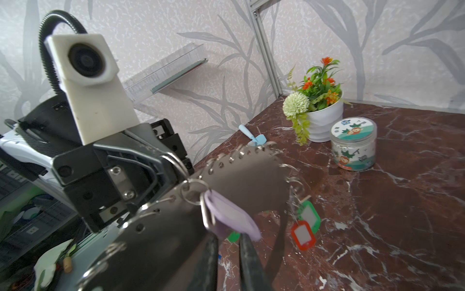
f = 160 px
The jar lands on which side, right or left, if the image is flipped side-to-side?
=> left
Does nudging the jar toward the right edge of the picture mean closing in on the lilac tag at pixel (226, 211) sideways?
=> no
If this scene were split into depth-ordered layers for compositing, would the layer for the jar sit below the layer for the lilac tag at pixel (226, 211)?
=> yes
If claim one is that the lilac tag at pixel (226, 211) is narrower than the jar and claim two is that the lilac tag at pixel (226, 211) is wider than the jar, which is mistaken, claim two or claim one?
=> claim two
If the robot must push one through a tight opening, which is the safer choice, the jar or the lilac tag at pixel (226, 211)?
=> the lilac tag
